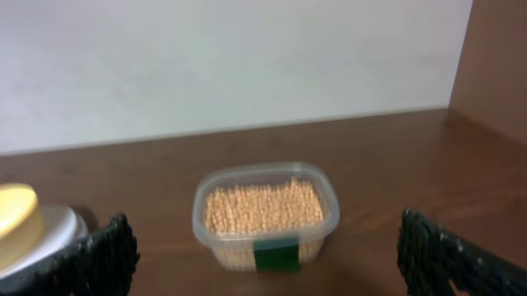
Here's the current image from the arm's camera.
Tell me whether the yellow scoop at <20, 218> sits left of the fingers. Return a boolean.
True
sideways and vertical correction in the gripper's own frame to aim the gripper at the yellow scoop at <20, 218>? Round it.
Left 26 cm, then down 12 cm
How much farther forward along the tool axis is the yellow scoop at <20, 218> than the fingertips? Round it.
16 cm
